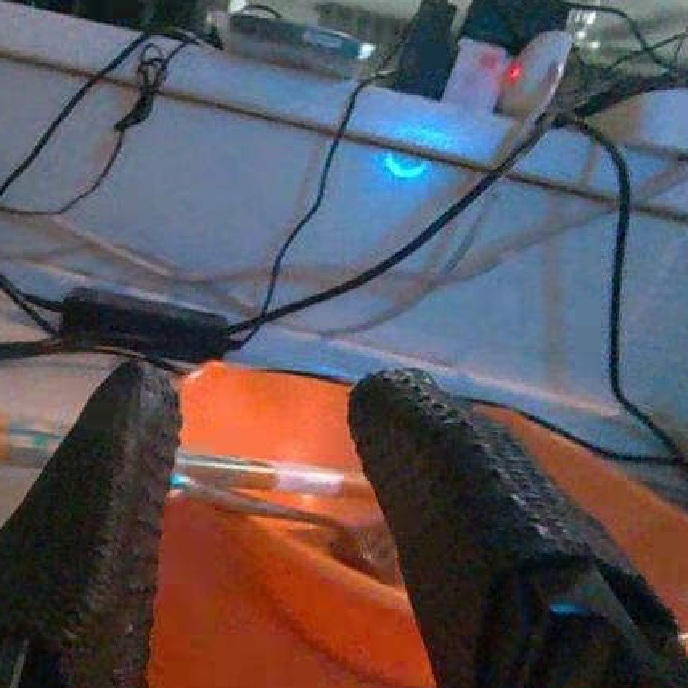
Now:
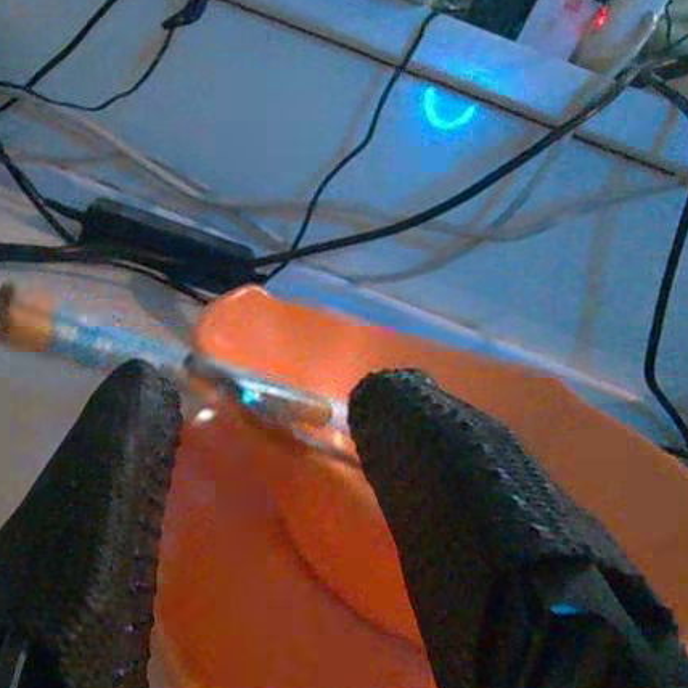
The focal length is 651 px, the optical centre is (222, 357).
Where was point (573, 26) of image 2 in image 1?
[491, 81]
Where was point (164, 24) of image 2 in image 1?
[116, 127]
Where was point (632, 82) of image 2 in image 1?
[552, 124]
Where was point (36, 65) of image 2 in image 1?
[4, 174]
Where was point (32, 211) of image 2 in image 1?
[14, 307]
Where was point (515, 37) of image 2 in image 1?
[439, 97]
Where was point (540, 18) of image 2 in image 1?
[460, 77]
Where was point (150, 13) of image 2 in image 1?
[103, 117]
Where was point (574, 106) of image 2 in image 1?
[503, 151]
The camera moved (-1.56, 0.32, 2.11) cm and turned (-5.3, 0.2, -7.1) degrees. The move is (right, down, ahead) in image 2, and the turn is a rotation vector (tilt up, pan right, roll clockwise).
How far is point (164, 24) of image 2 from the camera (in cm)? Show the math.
Match in image 1: (116, 127)
Lens distortion: small
Without the rotation = (116, 127) rotated by (5.3, -0.2, 7.1) degrees = (144, 45)
Disparity in y = 45 - 24 = 21 px
Pixels from centre = 45 - 357 = -312 px
Depth = (focal length * move down - pixels from centre * move ahead) / disparity = (651 * 0.32 - (-312) * 2.11) / 21 = (208.32 - (-658.32)) / 21 = 866.64 / 21 = 41.3 cm
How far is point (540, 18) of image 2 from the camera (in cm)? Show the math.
Match in image 1: (460, 77)
Lens distortion: small
Without the rotation = (460, 77) rotated by (5.3, -0.2, 7.1) degrees = (506, 37)
Disparity in x = 506 - 540 = -34 px
Pixels from centre = 506 - 222 = 284 px
Depth = (focal length * move right - pixels from centre * move ahead) / disparity = (651 * (-1.56) - 284 * 2.11) / (-34) = (-1015.56 - 599.24) / (-34) = -1614.8 / (-34) = 47.5 cm
